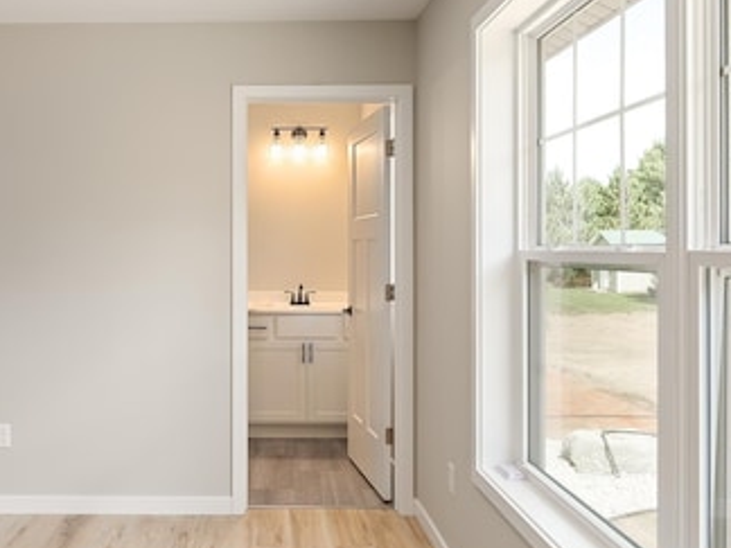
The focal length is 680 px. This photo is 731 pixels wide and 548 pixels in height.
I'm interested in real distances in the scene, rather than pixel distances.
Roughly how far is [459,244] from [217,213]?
1.23m

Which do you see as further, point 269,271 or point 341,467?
point 269,271

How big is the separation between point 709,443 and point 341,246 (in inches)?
152

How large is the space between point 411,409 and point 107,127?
6.72 ft

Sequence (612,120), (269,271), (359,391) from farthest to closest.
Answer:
(269,271), (359,391), (612,120)

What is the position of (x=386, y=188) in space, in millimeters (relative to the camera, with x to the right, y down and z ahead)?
(88, -435, 3477)

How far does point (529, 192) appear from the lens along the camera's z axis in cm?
246

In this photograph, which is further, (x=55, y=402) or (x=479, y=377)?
(x=55, y=402)

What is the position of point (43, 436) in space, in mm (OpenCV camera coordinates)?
(-1588, 805, 3195)

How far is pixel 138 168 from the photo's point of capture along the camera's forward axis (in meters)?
3.22

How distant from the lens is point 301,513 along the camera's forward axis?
342 cm

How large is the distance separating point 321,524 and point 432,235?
1.45 metres

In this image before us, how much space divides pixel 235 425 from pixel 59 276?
1.14 m

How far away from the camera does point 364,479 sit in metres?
3.96

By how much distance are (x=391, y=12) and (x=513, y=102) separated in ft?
3.57

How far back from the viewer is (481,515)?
8.22 ft

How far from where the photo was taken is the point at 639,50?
1.79 m

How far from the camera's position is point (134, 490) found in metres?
3.27

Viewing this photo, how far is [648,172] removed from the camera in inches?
69.9

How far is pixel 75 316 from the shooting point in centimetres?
320

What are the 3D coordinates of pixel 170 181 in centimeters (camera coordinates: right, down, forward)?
(-97, -46, 324)

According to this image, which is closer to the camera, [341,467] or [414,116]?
[414,116]

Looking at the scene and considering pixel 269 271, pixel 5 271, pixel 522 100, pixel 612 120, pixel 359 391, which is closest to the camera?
pixel 612 120
